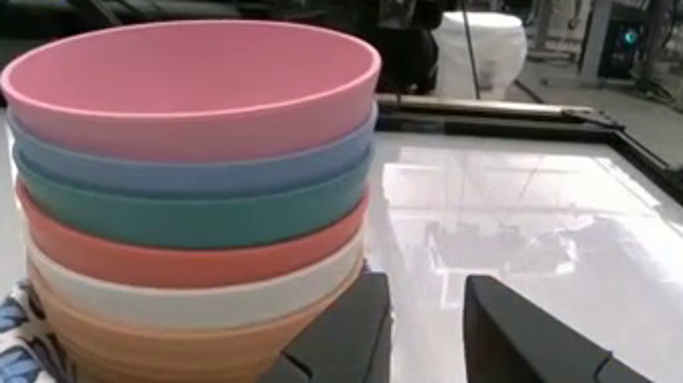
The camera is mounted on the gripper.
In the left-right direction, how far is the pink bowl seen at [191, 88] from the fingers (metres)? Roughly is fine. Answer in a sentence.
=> I need to move sideways to line up with the pink bowl seen at [191, 88], and the move is 0.10 m to the left.
